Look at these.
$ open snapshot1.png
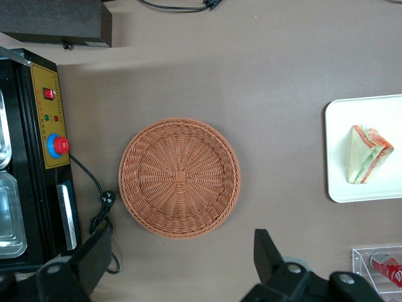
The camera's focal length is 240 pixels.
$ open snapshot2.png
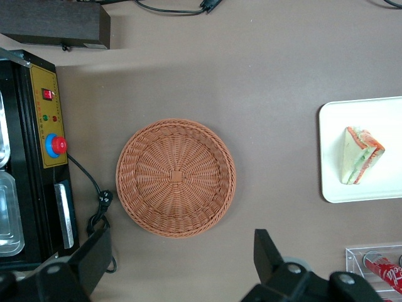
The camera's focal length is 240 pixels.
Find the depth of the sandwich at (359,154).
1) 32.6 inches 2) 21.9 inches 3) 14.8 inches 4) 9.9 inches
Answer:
2)
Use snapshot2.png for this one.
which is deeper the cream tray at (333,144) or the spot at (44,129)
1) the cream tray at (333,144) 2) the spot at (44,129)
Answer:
1)
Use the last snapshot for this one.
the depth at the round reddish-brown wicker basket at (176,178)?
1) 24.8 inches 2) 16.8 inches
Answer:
1)
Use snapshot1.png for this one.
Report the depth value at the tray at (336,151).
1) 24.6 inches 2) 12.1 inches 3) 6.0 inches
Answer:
1)
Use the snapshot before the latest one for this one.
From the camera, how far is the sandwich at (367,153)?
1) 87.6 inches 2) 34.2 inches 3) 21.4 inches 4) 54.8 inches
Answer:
3)
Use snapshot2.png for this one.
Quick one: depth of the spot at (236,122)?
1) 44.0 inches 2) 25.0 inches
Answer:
2)
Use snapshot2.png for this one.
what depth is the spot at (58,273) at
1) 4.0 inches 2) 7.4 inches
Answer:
1)
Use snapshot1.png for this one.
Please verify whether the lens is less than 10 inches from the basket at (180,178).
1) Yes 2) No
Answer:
2)
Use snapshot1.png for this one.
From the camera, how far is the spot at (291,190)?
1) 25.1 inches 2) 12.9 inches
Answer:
1)
